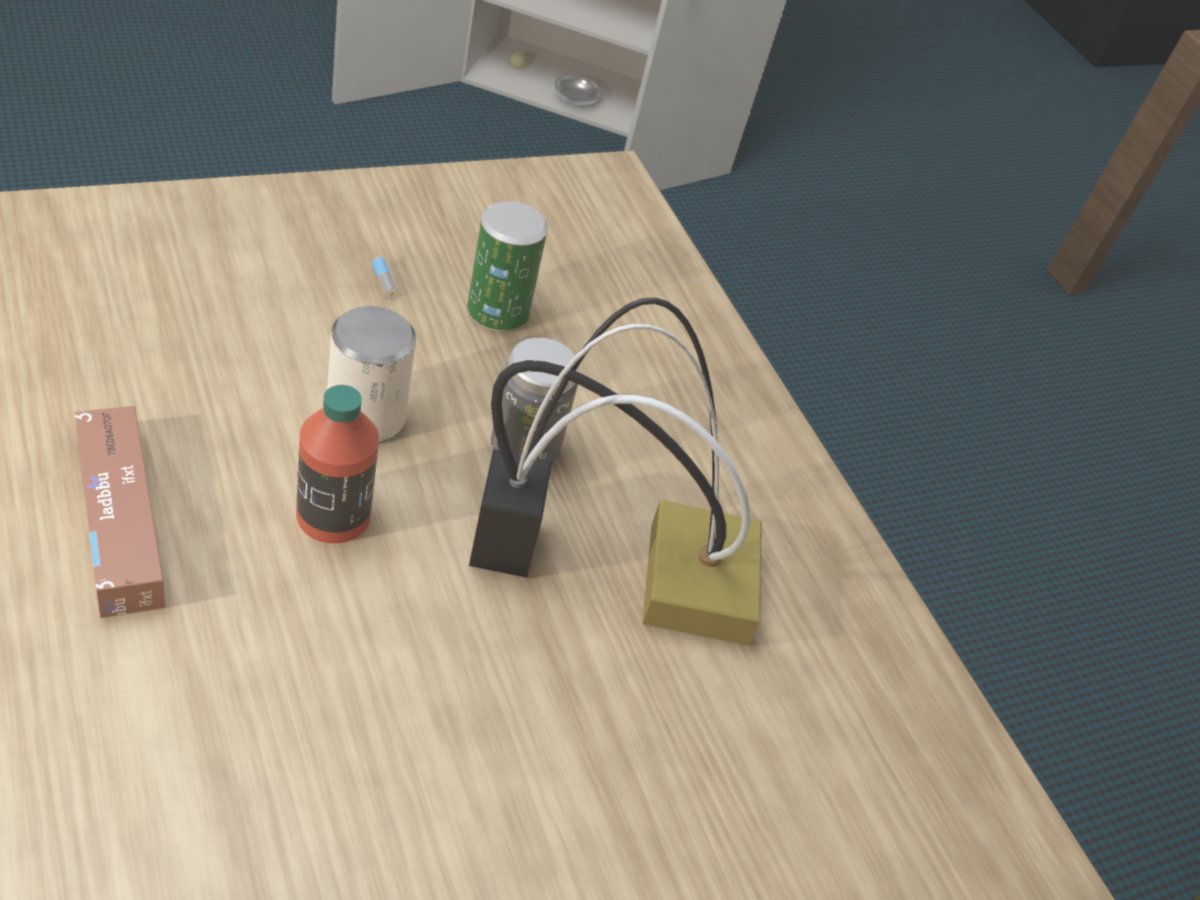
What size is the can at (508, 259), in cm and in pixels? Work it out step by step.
True size: about 13.3 cm
Edge pixels: (496, 330), (518, 202)
Size in pixels = sqrt((518 - 496)^2 + (330 - 202)^2) = 130 px
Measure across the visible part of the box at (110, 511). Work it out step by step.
True size: about 4.9 cm
Edge pixels: (87, 514), (150, 506)
Size in pixels = sqrt((150 - 87)^2 + (514 - 506)^2) = 64 px
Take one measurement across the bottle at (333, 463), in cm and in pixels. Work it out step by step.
True size: about 6.2 cm
Edge pixels: (298, 462), (375, 466)
Size in pixels = sqrt((375 - 298)^2 + (466 - 462)^2) = 77 px
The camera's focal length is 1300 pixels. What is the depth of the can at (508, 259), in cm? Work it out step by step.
Depth = focal length * true size / size in pixels = 1300 * 13.3 / 130 = 133.0 cm
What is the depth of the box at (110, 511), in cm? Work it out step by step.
Depth = focal length * true size / size in pixels = 1300 * 4.9 / 64 = 99.5 cm
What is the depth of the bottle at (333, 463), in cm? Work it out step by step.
Depth = focal length * true size / size in pixels = 1300 * 6.2 / 77 = 104.7 cm
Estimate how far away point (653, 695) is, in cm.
107.4
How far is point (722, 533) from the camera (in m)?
1.110
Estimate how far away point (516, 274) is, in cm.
127.9
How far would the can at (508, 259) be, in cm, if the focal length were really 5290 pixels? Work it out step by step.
Depth = focal length * true size / size in pixels = 5290 * 13.3 / 130 = 541.2 cm
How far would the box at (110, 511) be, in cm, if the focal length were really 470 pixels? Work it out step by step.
Depth = focal length * true size / size in pixels = 470 * 4.9 / 64 = 36.0 cm
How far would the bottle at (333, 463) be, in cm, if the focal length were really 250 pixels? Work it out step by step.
Depth = focal length * true size / size in pixels = 250 * 6.2 / 77 = 20.1 cm
